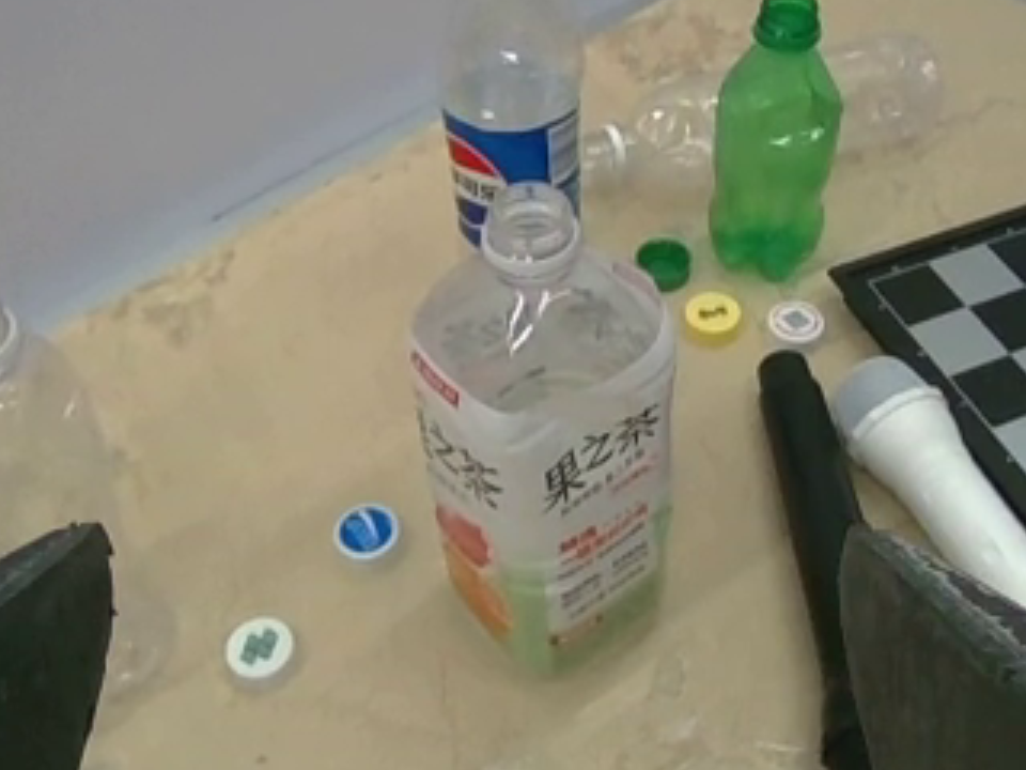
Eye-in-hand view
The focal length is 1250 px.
Question: Along the image's horizontal, which way should someone push the black microphone to move it toward the bottle at (543, 341), left or right?
a. right
b. left
Answer: b. left

Question: Seen by the camera, which item is not farther right, the bottle at (543, 341) or the black microphone?
a. the bottle
b. the black microphone
Answer: a. the bottle

Question: If this photo were printed and then turned round through a half circle, which side would the white tube be on, left or right?
a. right
b. left
Answer: b. left

Question: Once the picture is rotated 180 degrees, which would have the larger top-origin y pixel value, the black microphone or the bottle at (543, 341)?
a. the bottle
b. the black microphone
Answer: a. the bottle

